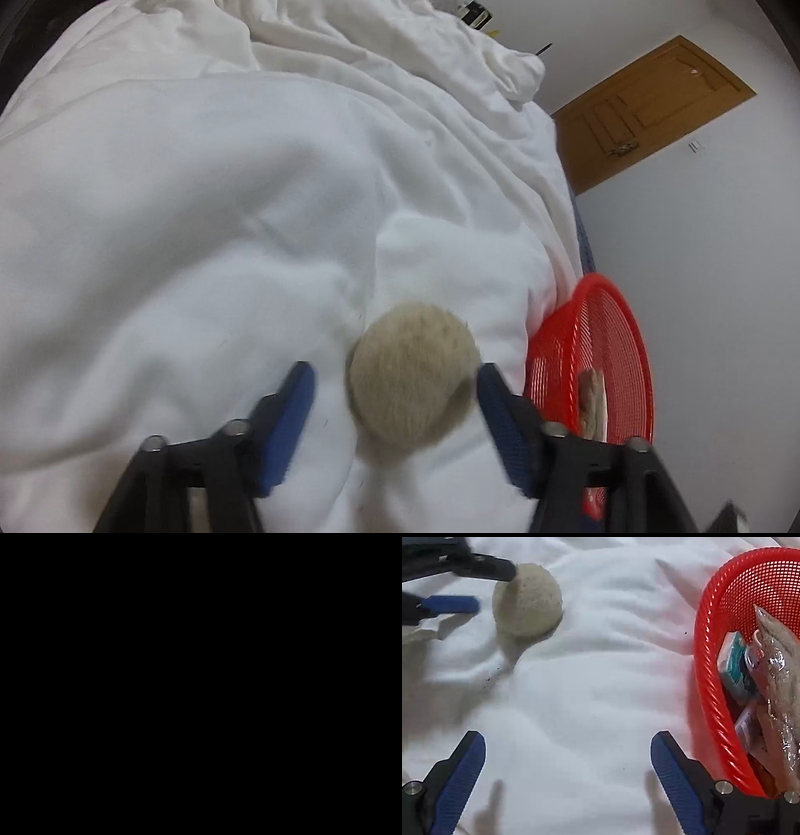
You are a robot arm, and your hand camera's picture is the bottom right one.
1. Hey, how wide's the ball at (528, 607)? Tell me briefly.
Approximately 6.0 centimeters.
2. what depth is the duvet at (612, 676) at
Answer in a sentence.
The duvet at (612, 676) sits about 18.3 centimeters away.
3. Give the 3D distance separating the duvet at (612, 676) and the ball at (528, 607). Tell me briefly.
approx 8.8 centimeters
